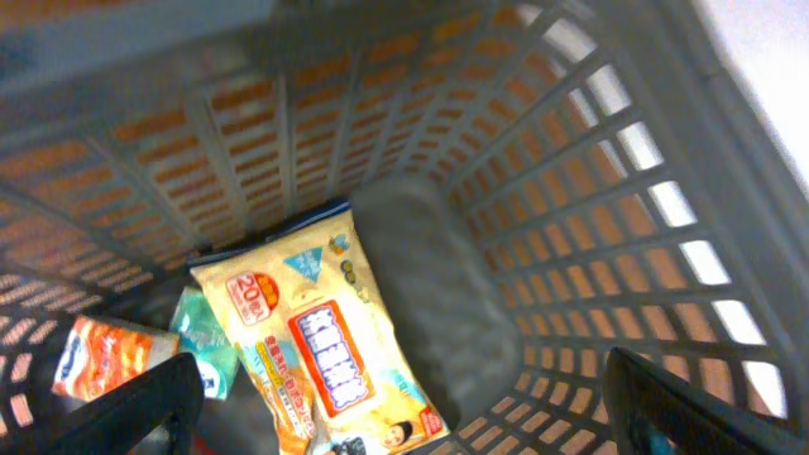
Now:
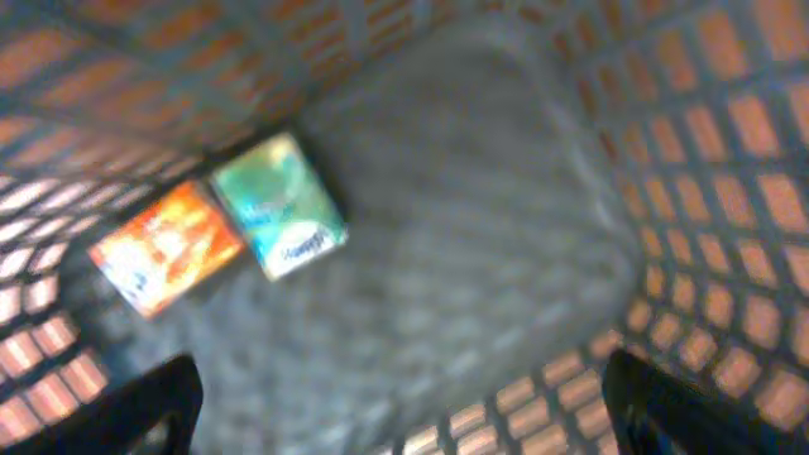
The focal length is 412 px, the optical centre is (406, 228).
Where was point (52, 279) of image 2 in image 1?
[30, 358]
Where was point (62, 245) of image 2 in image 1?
[52, 324]
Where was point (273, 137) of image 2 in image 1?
[256, 244]
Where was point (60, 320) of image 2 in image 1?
[24, 398]
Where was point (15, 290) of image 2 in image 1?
[5, 360]
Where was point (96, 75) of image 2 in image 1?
[204, 183]
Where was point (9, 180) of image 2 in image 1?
[99, 247]
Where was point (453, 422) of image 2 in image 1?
out of view
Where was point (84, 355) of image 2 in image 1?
hidden
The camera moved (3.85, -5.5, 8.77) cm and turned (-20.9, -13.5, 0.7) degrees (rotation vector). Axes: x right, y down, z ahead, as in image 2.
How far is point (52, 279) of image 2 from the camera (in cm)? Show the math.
Match in image 1: (30, 358)
Lens distortion: small
With the camera's turn undone = (30, 358) rotated by (20.9, 13.5, -0.7) degrees = (190, 199)
Parallax in x = 190 - 52 = 138 px
Pixels from centre = 190 - 406 = -216 px
Depth = (focal length × move right - pixels from centre × move ahead) / parallax = (412 × 3.85 - (-216) × 8.77) / 138 = (1586.2 - (-1894.32)) / 138 = 3480.52 / 138 = 25.2 cm
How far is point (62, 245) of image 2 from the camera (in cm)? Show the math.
Match in image 1: (52, 324)
Lens distortion: small
With the camera's turn undone = (52, 324) rotated by (20.9, 13.5, -0.7) degrees = (199, 171)
Parallax in x = 199 - 62 = 137 px
Pixels from centre = 199 - 406 = -207 px
Depth = (focal length × move right - pixels from centre × move ahead) / parallax = (412 × 3.85 - (-207) × 8.77) / 137 = (1586.2 - (-1815.39)) / 137 = 3401.59 / 137 = 24.8 cm
